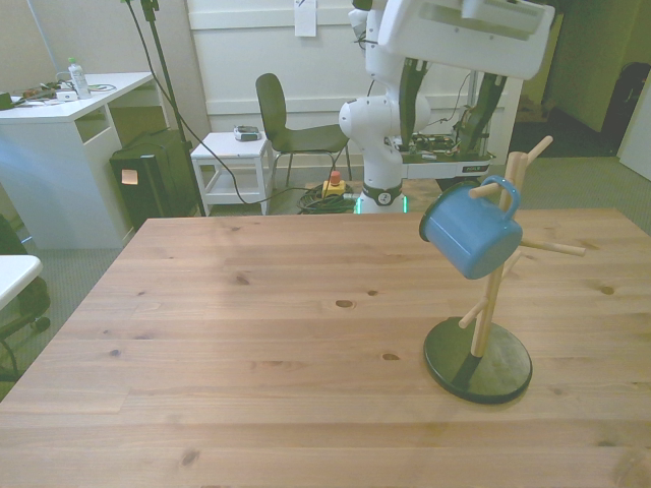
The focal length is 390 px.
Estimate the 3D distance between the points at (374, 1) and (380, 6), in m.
0.025
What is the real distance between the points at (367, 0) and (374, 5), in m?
0.026
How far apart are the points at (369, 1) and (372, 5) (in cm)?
1.9
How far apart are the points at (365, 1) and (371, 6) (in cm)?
2.5
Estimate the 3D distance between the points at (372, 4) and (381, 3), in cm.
1.9
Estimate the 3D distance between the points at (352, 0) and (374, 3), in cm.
4.8
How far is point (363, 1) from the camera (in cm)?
82.7
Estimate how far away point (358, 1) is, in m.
0.829
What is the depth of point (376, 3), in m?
0.835
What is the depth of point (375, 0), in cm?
82.5
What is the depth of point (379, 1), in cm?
82.8
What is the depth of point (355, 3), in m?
0.839
